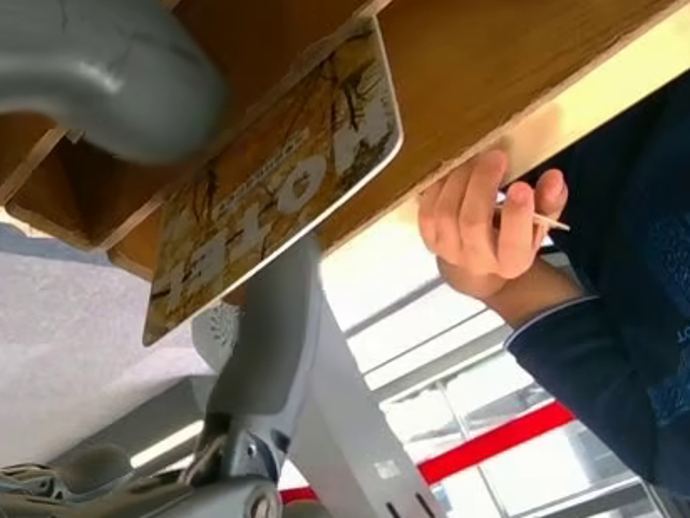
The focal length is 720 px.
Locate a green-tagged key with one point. Not in view.
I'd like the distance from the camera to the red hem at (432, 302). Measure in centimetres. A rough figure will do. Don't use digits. Red hem not visible.
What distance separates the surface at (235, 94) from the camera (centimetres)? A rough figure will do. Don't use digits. Thirteen centimetres.
